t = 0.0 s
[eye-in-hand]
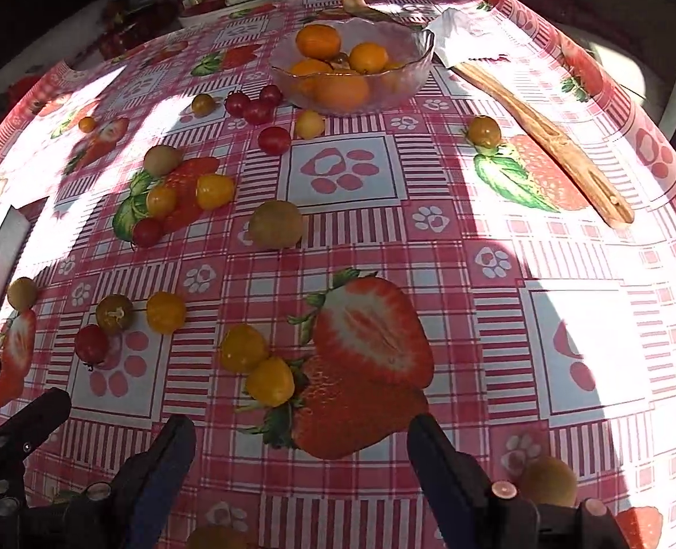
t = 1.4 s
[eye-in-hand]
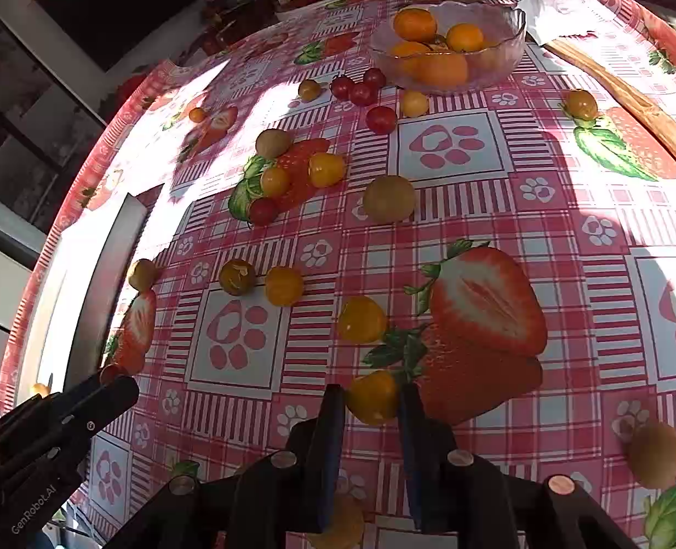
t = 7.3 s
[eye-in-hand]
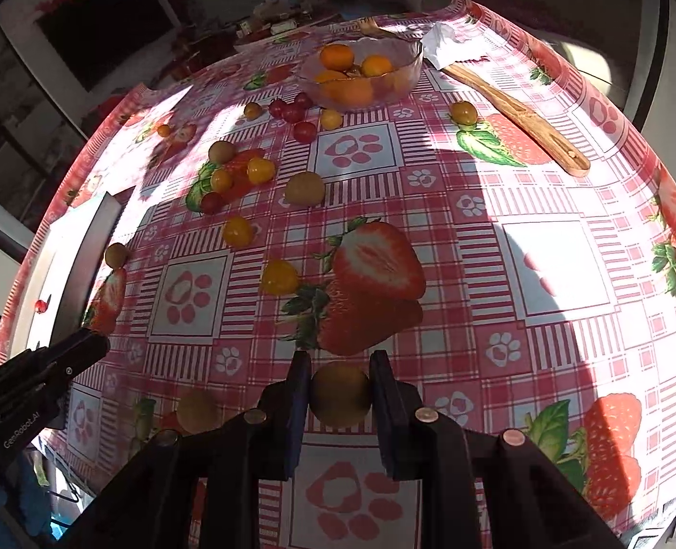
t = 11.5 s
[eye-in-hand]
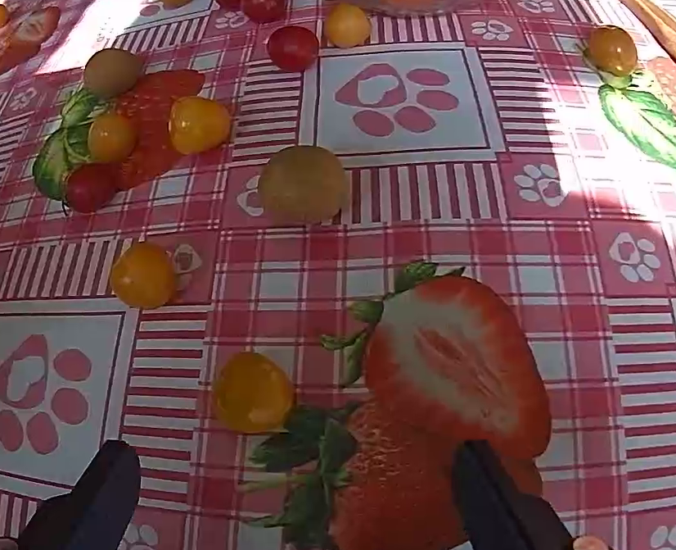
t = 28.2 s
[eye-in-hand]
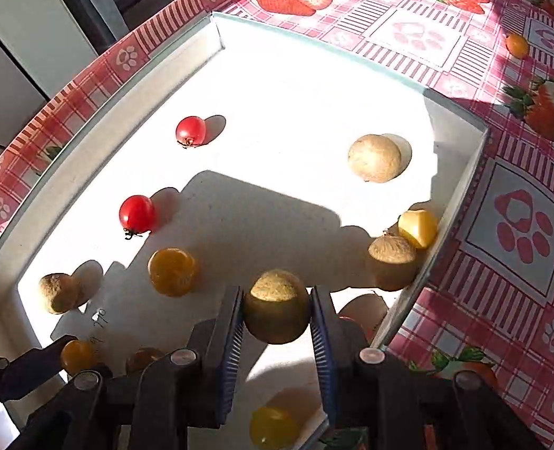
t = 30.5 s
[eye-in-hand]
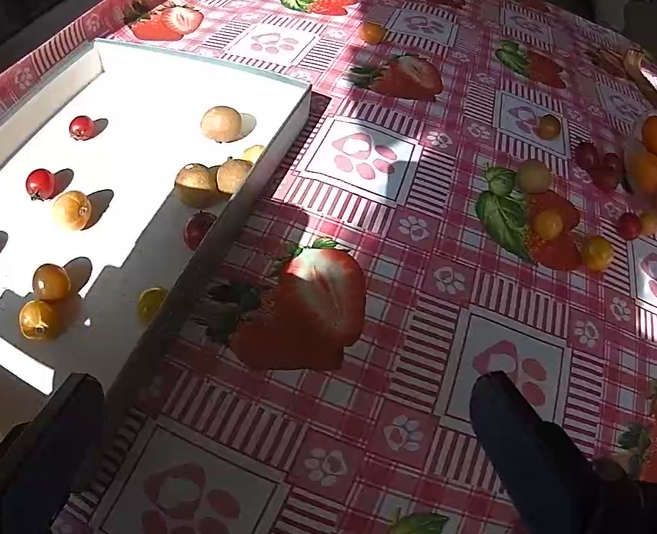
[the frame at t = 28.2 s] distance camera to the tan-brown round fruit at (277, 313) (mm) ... 106
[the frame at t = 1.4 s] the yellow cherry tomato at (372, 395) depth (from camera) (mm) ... 112
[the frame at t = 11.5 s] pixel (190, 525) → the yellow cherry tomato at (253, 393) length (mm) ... 44
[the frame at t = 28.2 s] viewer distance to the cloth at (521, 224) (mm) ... 150
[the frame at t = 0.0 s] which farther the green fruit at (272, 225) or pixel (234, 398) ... green fruit at (272, 225)
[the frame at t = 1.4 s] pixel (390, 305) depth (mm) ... 160
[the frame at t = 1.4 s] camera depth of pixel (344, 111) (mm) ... 259
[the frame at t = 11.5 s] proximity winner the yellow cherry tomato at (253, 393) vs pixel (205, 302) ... yellow cherry tomato at (253, 393)
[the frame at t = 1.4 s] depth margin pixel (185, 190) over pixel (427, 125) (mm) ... 90
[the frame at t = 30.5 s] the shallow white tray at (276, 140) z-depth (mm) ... 260
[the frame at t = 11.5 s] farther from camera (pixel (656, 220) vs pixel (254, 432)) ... pixel (656, 220)
